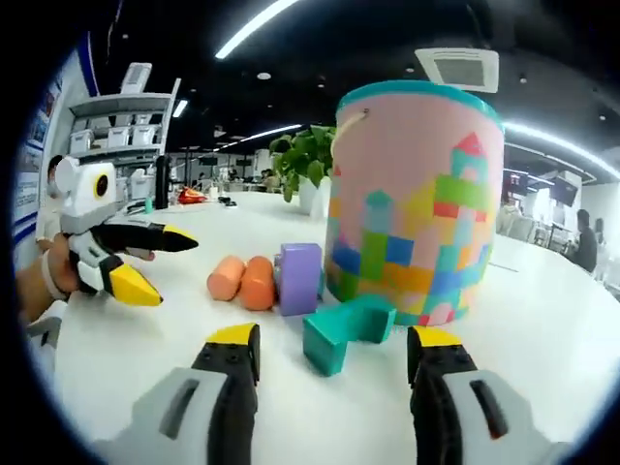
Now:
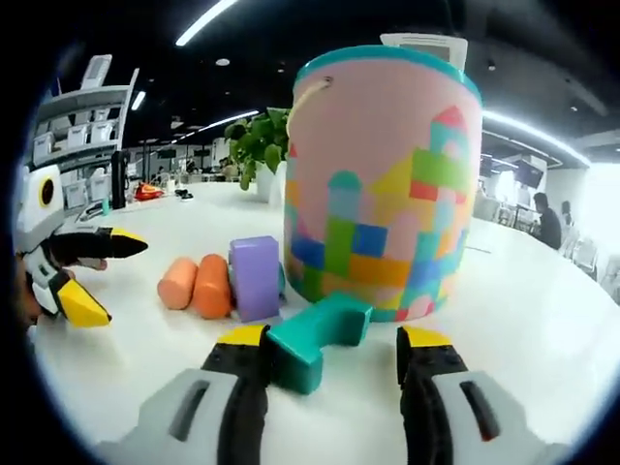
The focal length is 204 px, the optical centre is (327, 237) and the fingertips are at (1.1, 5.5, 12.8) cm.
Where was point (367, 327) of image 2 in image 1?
[390, 328]
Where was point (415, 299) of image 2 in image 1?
[436, 306]
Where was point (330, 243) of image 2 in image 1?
[365, 252]
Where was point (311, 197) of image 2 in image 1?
[350, 211]
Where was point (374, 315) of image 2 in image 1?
[399, 318]
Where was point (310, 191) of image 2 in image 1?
[350, 206]
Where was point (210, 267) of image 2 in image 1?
[257, 267]
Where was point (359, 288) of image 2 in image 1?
[387, 292]
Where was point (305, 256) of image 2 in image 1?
[344, 262]
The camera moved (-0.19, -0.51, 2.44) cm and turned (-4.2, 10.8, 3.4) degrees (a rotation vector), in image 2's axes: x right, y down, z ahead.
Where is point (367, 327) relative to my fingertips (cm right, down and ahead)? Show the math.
In image 1: (390, 328)
Lens distortion: too large to triangulate
Estimated depth ≈ 12.0 cm
Right of the camera ≈ 2.6 cm
Down from the camera ≈ 5.8 cm
Offset = (right, down, depth) − fingertips = (2.6, 5.8, 12.0) − (1.1, 5.5, 12.8) = (1.5, 0.3, -0.8) cm
Is that point where the fingertips would close? yes
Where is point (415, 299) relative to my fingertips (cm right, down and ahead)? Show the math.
In image 1: (436, 306)
Lens distortion: too large to triangulate
Estimated depth ≈ 13.8 cm
Right of the camera ≈ 6.6 cm
Down from the camera ≈ 4.7 cm
Offset = (right, down, depth) − fingertips = (6.6, 4.7, 13.8) − (1.1, 5.5, 12.8) = (5.5, -0.8, 1.0) cm
Is that point where the fingertips would close? no
